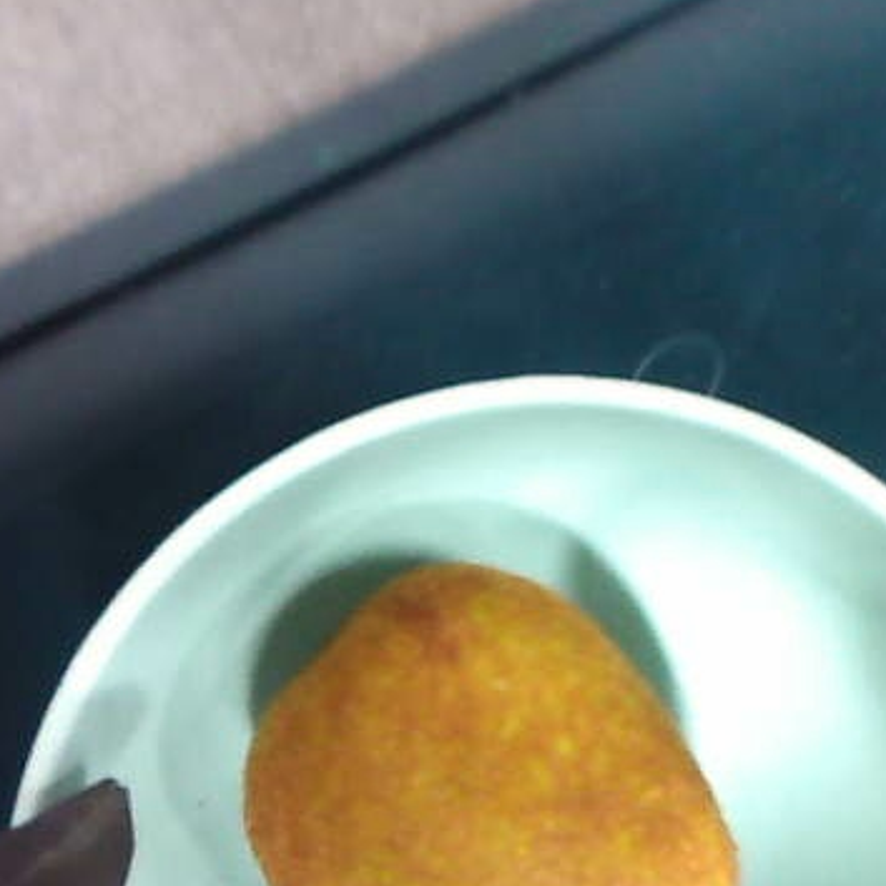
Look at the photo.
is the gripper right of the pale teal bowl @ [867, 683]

Nope

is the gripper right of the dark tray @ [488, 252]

Yep

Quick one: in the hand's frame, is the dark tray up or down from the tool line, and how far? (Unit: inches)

Up: 1.9 inches

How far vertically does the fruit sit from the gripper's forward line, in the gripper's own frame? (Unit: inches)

Down: 0.6 inches

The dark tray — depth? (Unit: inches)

Roughly 7.5 inches

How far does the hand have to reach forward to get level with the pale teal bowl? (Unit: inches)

Roughly 1.6 inches

